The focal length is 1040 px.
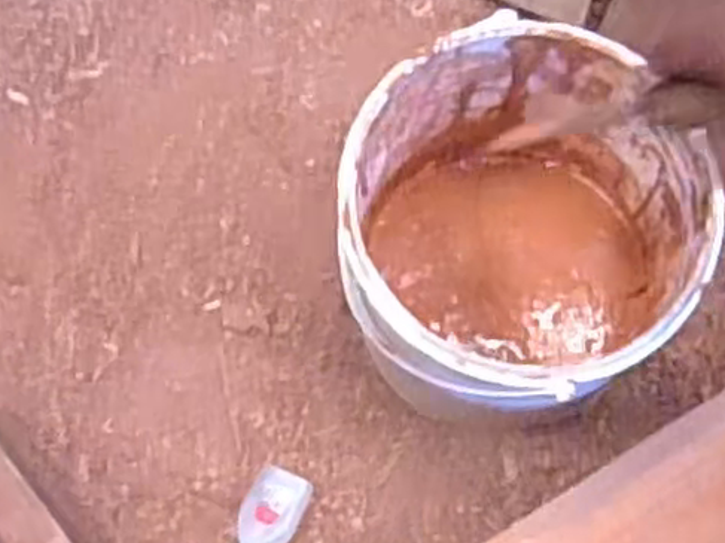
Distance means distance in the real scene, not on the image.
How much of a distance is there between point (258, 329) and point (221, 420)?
61mm

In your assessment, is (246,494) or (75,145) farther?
(75,145)

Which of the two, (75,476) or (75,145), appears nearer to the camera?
(75,476)

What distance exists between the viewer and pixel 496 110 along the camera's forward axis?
1.957 feet

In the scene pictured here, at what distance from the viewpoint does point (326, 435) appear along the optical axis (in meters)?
0.641

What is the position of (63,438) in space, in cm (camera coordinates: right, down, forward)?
(-18.3, 10.2, 64.8)

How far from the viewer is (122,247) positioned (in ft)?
2.242

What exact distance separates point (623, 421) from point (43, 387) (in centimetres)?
35.9

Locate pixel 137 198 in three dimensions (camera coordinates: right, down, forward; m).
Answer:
(-0.148, -0.048, 0.693)

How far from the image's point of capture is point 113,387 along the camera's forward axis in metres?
0.656

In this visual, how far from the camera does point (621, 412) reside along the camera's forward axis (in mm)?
631

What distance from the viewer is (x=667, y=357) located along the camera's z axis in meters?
0.640

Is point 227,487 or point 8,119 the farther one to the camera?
point 8,119

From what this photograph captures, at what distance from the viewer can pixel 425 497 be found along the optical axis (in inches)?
24.54

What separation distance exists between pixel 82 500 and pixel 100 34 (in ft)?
1.035

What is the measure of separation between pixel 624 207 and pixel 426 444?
18.8cm

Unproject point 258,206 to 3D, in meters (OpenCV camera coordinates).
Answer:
(-0.068, -0.043, 0.687)

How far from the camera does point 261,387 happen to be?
25.58 inches

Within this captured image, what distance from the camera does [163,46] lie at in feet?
2.377

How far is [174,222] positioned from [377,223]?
139mm

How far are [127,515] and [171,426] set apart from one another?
0.058 m
